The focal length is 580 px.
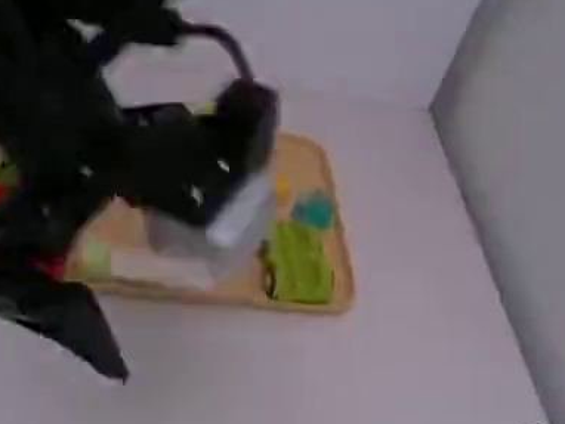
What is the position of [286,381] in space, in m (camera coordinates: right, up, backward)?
(0.003, -0.144, -0.484)

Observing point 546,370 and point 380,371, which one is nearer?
point 380,371

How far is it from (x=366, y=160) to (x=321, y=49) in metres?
0.17

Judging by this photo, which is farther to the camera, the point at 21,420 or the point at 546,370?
the point at 546,370

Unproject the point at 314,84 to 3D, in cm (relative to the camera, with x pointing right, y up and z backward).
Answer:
(4.3, 17.8, -83.9)

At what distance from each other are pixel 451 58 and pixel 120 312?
57.5 cm

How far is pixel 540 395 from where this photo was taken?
1.874 feet

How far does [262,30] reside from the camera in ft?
2.55

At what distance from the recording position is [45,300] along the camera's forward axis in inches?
9.05

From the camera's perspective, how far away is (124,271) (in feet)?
1.66

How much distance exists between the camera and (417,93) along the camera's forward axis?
0.86 meters

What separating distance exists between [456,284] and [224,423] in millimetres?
305

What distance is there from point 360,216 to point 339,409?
0.826 feet

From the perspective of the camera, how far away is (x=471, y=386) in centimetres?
53.1

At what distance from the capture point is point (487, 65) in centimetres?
77.7

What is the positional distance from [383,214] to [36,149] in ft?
1.63

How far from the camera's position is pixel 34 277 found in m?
0.24

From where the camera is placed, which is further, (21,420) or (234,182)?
(21,420)

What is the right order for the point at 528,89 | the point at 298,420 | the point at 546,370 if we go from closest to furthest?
the point at 298,420
the point at 546,370
the point at 528,89

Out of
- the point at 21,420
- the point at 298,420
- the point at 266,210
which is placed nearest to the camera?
the point at 266,210

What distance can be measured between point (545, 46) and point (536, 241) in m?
0.22

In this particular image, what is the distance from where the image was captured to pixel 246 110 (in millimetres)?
247

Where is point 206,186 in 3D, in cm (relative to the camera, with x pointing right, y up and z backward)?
(-2.9, 0.9, -22.0)
